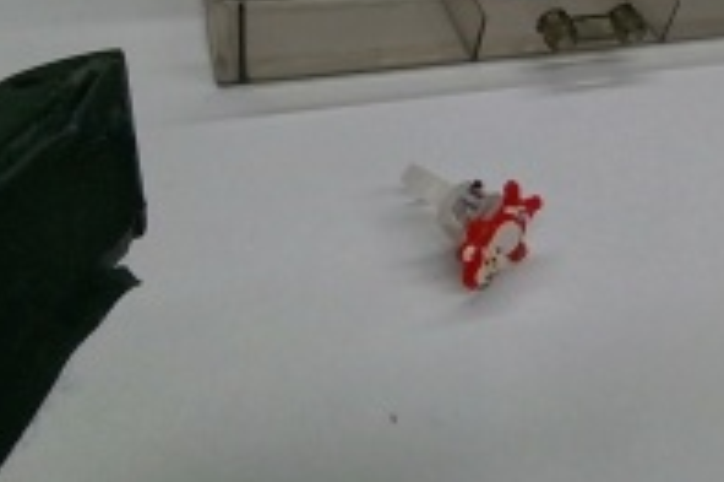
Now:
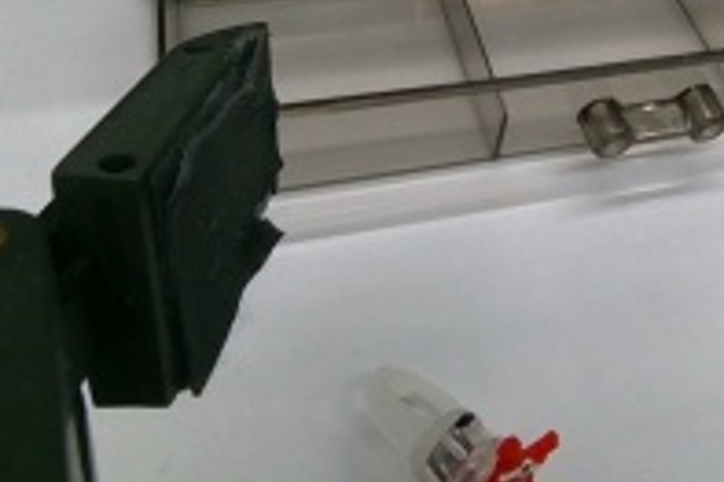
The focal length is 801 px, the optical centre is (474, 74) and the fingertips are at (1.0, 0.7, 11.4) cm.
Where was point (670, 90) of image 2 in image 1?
[603, 7]
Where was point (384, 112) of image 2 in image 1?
[390, 14]
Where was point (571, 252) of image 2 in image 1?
[536, 117]
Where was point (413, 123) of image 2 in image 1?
[409, 31]
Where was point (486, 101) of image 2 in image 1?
[465, 10]
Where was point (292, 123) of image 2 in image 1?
[315, 19]
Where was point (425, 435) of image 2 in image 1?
[448, 196]
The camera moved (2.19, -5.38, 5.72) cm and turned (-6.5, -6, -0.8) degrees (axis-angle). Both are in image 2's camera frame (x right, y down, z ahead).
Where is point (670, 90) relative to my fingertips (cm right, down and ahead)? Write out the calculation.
Match in image 1: (603, 7)
Lens distortion: small
Corrected for the turn = (603, 7) rotated by (6.5, 6, 0.8) degrees = (695, -86)
Parallax in y = -86 − 90 = -176 px
Pixels from centre = -86 − 74 = -160 px
Depth = (focal length × move down − pixels from centre × move ahead) / parallax = (801 × (-5.38) − (-160) × 5.72) / (-176) = (-4309.38 − (-915.2)) / (-176) = -3394.18 / (-176) = 19.3 cm
Right of the camera = (x − centre x) × depth / focal length = (670 − 474) × 19.3 / 801 = 4.7 cm
Down from the camera = (y − centre y) × depth / focal length = (90 − 74) × 19.3 / 801 = 0.4 cm
From the fingertips = (right, down, depth) − fingertips = (4.7, 0.4, 19.3) − (1.0, 0.7, 11.4) = (3.7, -0.3, 7.9) cm
Between the fingers? no
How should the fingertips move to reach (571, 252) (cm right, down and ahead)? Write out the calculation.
Match in image 1: (536, 117)
Lens distortion: small
Corrected for the turn = (536, 117) rotated by (6.5, 6, 0.8) degrees = (622, 27)
Parallax in y = 27 − 252 = -225 px
Pixels from centre = 27 − 74 = -47 px
Depth = (focal length × move down − pixels from centre × move ahead) / parallax = (801 × (-5.38) − (-47) × 5.72) / (-225) = (-4309.38 − (-268.84)) / (-225) = -4040.54 / (-225) = 18.0 cm
Right of the camera = (x − centre x) × depth / focal length = (571 − 474) × 18.0 / 801 = 2.2 cm
Down from the camera = (y − centre y) × depth / focal length = (252 − 74) × 18.0 / 801 = 4.0 cm
From the fingertips = (right, down, depth) − fingertips = (2.2, 4.0, 18.0) − (1.0, 0.7, 11.4) = (1.2, 3.3, 6.6) cm
Between the fingers? no
